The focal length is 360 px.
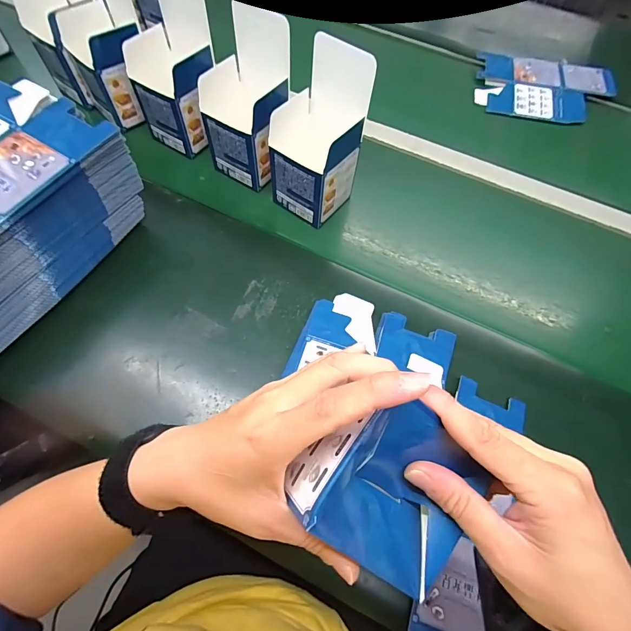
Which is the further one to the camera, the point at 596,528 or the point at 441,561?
the point at 441,561

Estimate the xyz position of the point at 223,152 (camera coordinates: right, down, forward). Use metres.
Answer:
(-0.124, -0.220, 0.483)

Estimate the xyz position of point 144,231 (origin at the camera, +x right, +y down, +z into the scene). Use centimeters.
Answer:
(-22.2, -10.9, 46.4)

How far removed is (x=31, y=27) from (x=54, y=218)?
1.170 ft

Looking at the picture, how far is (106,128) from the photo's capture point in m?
0.36

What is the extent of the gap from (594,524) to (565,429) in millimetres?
299

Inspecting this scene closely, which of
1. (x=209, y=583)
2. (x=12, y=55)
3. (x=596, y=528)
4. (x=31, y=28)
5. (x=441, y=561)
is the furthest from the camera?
(x=12, y=55)

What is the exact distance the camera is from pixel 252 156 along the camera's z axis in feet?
1.52

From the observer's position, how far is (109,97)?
1.647 ft

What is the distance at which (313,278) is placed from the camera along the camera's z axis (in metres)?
0.45

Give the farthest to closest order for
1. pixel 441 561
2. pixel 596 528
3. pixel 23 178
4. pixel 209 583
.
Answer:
pixel 209 583 → pixel 23 178 → pixel 441 561 → pixel 596 528

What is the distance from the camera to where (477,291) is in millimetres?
458

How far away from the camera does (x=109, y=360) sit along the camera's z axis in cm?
39.4

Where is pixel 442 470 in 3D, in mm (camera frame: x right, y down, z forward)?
(68, 83, 191)

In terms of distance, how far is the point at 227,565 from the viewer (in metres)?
0.43

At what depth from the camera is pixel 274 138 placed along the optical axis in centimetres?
42.1

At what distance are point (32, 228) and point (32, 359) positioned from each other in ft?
0.47

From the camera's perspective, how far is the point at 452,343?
40.5 centimetres

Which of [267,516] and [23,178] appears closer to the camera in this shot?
[267,516]

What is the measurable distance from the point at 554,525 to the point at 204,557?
0.43m

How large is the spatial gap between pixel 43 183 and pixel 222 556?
0.46 meters

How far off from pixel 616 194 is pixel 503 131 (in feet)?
0.70
